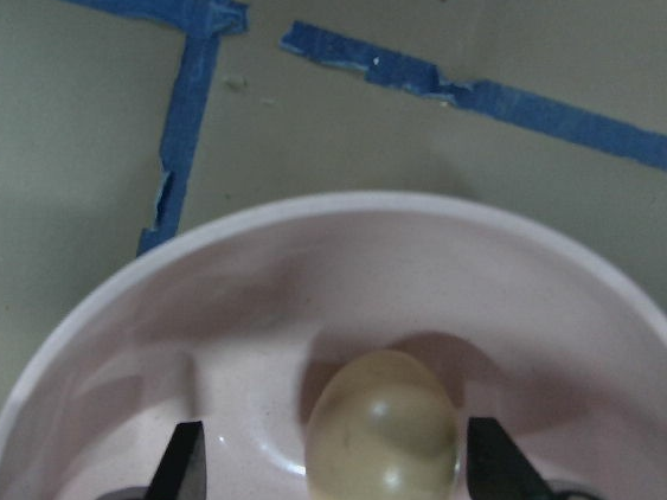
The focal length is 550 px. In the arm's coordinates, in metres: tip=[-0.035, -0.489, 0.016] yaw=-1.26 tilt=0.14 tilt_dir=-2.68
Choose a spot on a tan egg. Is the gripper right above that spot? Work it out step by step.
Tan egg: pixel (383, 437)
Going straight down, the gripper lands at: (333, 444)
Gap right in the picture ≈ 0.011 m
Gap up in the picture ≈ 0.014 m
Picture right, in the arm's axes = (cos(yaw), sin(yaw)) = (cos(-1.26), sin(-1.26)) = (0.306, -0.952)
Picture up, in the arm's axes = (-sin(yaw), cos(yaw)) = (0.952, 0.306)
Move = gap right * picture right + gap up * picture up = 0.011 * (0.306, -0.952) + 0.014 * (0.952, 0.306) = (0.017, -0.006) m
Goal = tip + move = (-0.035, -0.489) + (0.017, -0.006) = (-0.018, -0.495) m
Length of the move = sqrt(0.017^2 + (-0.006)^2) = 0.018 m
Lined up (within 0.02 m)? 0.018 < 0.02, so yes
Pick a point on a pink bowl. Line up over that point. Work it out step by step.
Pink bowl: pixel (147, 319)
Going straight down, the gripper lands at: (333, 444)
Gap right in the picture ≈ -0.053 m
Gap up in the picture ≈ 0.039 m
Picture right, in the arm's axes = (cos(yaw), sin(yaw)) = (cos(-1.26), sin(-1.26)) = (0.306, -0.952)
Picture up, in the arm's axes = (-sin(yaw), cos(yaw)) = (0.952, 0.306)
Move = gap right * picture right + gap up * picture up = -0.053 * (0.306, -0.952) + 0.039 * (0.952, 0.306) = (0.021, 0.062) m
Goal = tip + move = (-0.035, -0.489) + (0.021, 0.062) = (-0.014, -0.427) m
Length of the move = sqrt(0.021^2 + 0.062^2) = 0.065 m
Already lined up (within 0.02 m)? 0.065 >= 0.02, so no
